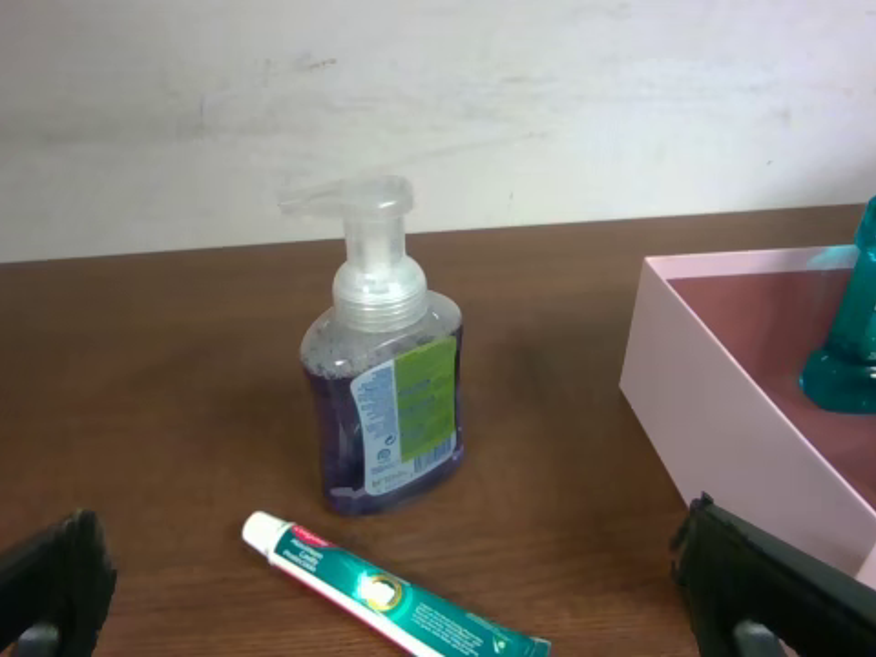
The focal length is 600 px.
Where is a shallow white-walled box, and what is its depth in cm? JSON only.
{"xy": [736, 309], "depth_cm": 34.8}
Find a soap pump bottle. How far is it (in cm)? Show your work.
Location: (384, 340)
Endpoints: (302, 354), (460, 333)
Apparent span = √((460 − 302)² + (354 − 333)²) = 159 px
Actual span ≈ 7.2 cm
Depth = focal length × actual span / apparent span = 600 × 7.2 / 159 = 27.2 cm
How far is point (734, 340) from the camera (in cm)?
36.1
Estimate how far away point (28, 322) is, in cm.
49.9
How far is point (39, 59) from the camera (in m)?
0.512
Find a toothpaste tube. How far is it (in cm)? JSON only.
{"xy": [417, 619], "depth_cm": 24.1}
